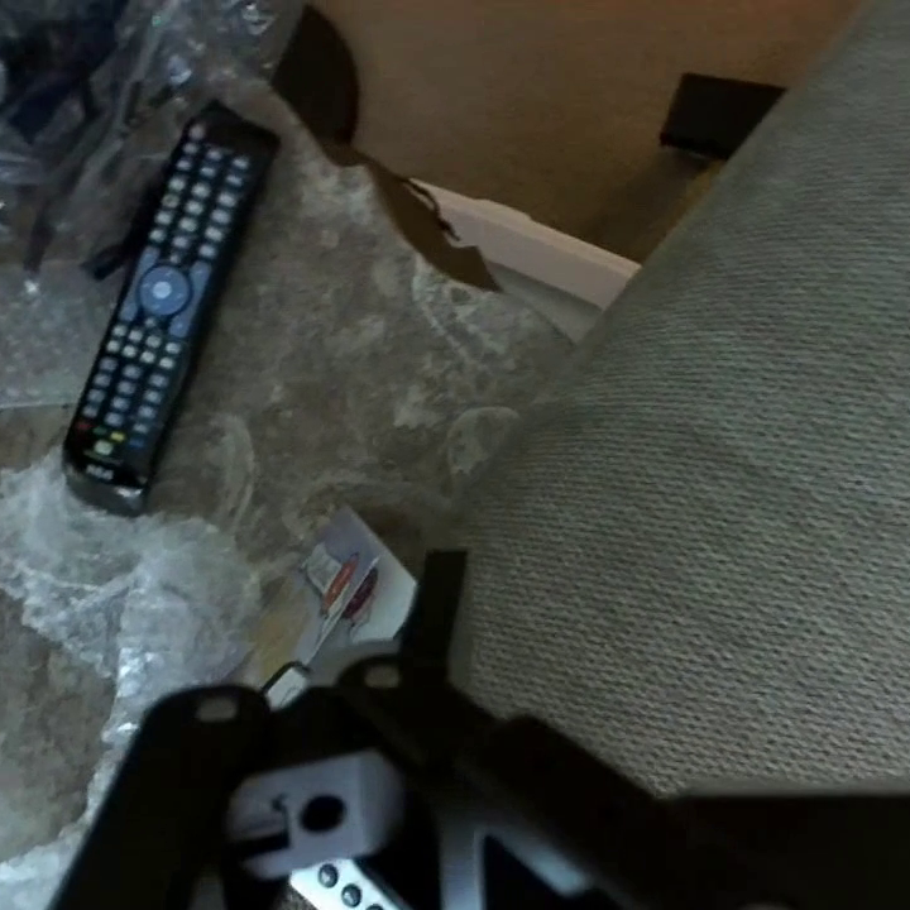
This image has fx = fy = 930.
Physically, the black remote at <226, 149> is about 214 mm in length.
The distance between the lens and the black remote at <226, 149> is 478 mm.
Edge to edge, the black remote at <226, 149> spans 45 mm.
